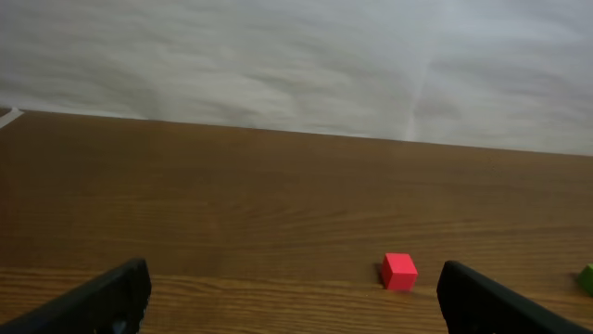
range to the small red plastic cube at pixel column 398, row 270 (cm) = 30.2
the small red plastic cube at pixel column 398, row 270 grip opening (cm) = 3.5
